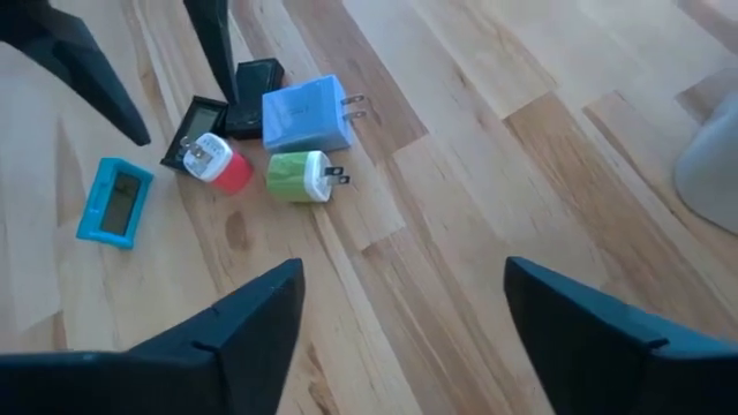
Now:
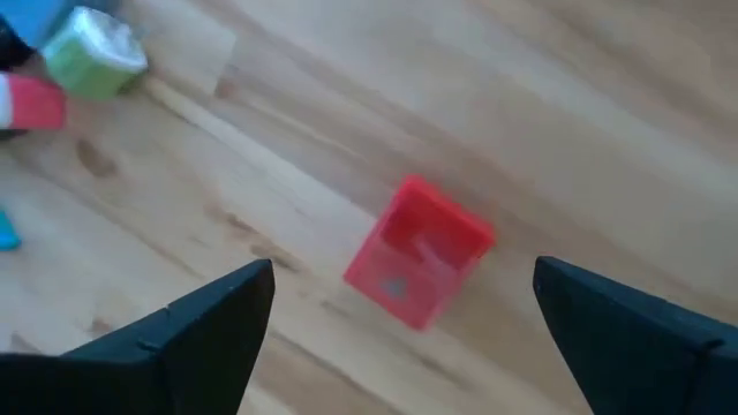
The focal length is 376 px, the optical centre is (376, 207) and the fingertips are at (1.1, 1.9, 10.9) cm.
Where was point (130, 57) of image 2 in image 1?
[322, 192]
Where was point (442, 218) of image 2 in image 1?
out of view
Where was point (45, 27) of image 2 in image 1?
[286, 142]
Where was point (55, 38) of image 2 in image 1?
[289, 155]
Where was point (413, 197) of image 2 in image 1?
out of view
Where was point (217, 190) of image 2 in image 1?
[314, 320]
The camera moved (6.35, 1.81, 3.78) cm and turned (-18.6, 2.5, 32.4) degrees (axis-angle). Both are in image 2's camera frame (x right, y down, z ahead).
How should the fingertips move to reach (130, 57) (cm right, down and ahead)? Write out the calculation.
In image 1: (322, 192)
Lens distortion: small
Without the rotation = (322, 192) rotated by (18.6, -2.5, -32.4) degrees = (268, 109)
Disparity in x = 268 − 130 = 138 px
Pixels from centre = 268 − 376 = -108 px
Depth = (focal length × move right − pixels from centre × move ahead) / disparity = (376 × 6.35 − (-108) × 3.78) / 138 = (2387.6 − (-408.24)) / 138 = 2795.84 / 138 = 20.3 cm
Right of the camera ≈ -13.5 cm
Down from the camera ≈ -8.2 cm
From the fingertips = (right, down, depth) − fingertips = (-13.5, -8.2, 20.3) − (1.1, 1.9, 10.9) = (-14.6, -10.1, 9.4) cm
Between the fingers? no
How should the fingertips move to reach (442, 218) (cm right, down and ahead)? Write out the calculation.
In image 1: out of view, so can't triangulate
Depth by eye ≈ 15.7 cm
Right of the camera = (x − centre x) × depth / focal length = (442 − 376) × 15.7 / 376 = 2.8 cm
Down from the camera = (y − centre y) × depth / focal length = (218 − 207) × 15.7 / 376 = 0.5 cm
From the fingertips = (right, down, depth) − fingertips = (2.8, 0.5, 15.7) − (1.1, 1.9, 10.9) = (1.7, -1.4, 4.8) cm
Between the fingers? no
